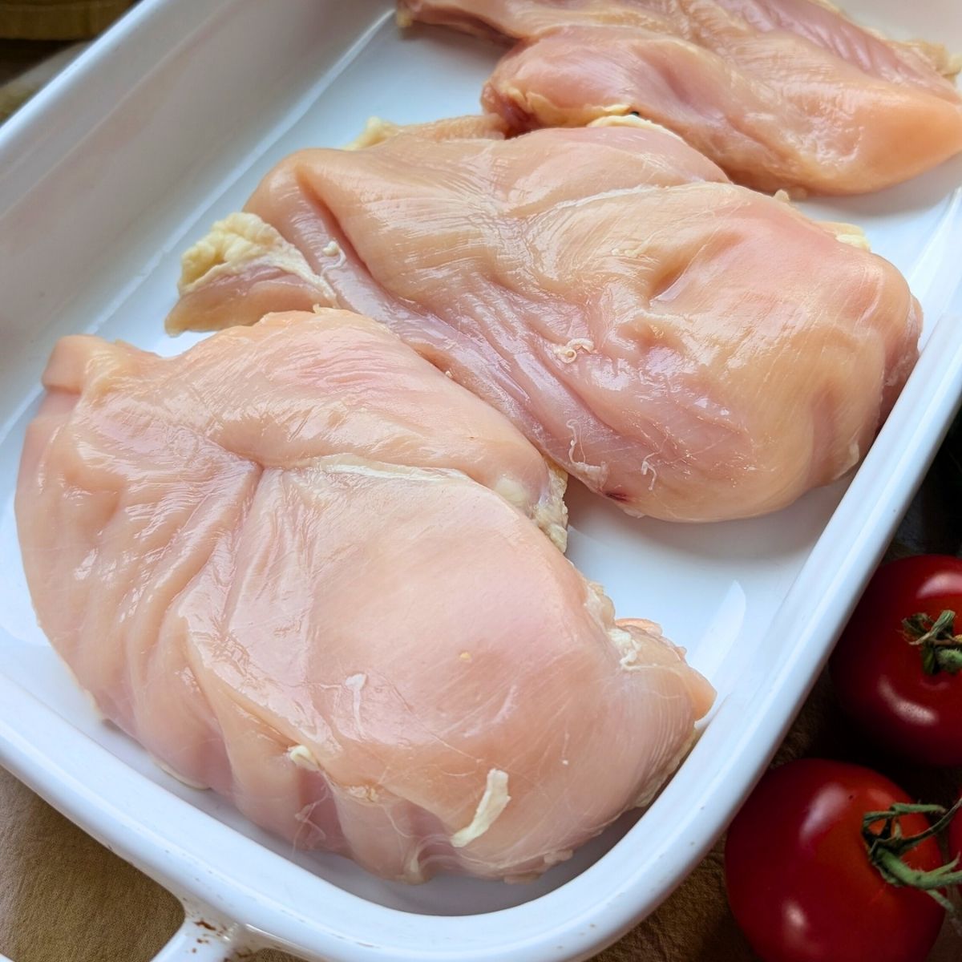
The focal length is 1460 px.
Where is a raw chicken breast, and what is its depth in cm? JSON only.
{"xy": [588, 303], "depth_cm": 37.7}
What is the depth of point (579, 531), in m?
0.397
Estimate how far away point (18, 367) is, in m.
0.431
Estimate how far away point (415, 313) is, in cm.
40.3
